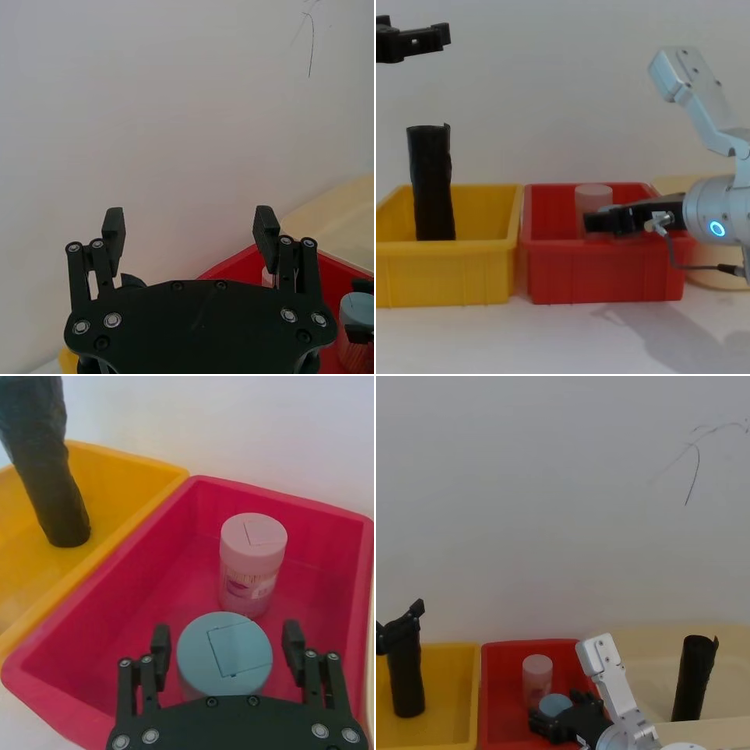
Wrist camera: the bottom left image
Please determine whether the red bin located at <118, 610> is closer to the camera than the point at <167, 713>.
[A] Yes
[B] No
B

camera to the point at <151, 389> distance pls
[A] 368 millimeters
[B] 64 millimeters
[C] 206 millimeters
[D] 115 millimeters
A

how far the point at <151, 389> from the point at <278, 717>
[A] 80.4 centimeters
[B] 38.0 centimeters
B

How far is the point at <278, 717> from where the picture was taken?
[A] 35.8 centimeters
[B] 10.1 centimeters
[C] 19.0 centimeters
B

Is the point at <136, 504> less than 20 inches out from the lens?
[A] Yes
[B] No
A

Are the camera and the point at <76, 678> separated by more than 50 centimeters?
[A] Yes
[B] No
B

